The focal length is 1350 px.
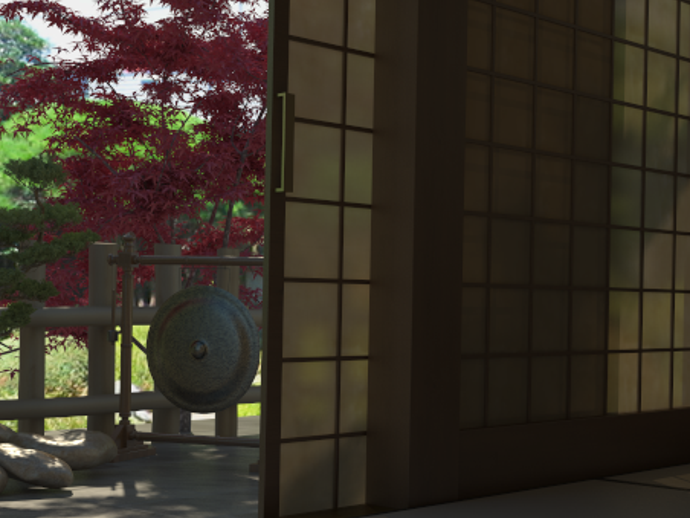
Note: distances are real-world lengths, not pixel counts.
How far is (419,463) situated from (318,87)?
4.09 feet

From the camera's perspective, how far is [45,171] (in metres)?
5.59

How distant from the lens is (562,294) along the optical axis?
5104 millimetres

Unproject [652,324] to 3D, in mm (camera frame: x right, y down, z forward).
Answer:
(1284, 274, 5570)

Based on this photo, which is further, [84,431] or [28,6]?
[28,6]

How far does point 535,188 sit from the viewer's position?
16.3ft

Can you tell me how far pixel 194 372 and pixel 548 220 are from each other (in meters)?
2.02

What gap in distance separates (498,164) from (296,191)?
0.90 metres

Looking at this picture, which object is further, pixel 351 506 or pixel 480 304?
pixel 480 304

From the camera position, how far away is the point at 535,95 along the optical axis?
497 cm

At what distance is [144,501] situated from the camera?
5101 mm

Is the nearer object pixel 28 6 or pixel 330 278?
pixel 330 278

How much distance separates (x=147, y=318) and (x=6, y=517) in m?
2.27

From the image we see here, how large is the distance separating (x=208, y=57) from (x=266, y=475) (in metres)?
4.24

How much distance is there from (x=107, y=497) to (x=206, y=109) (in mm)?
4080

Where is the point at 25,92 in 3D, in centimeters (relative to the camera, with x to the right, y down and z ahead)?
(-201, -105, 878)

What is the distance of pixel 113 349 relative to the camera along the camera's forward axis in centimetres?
692

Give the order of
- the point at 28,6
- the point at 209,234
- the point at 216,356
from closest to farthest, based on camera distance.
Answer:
the point at 216,356 → the point at 28,6 → the point at 209,234

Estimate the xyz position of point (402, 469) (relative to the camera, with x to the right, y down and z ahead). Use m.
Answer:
(0.19, 0.68, 4.35)

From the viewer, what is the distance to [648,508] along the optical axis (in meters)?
4.34

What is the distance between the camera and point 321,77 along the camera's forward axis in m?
4.34

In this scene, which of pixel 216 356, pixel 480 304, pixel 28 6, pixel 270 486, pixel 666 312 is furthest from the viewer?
pixel 28 6

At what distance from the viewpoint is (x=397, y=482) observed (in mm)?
4360
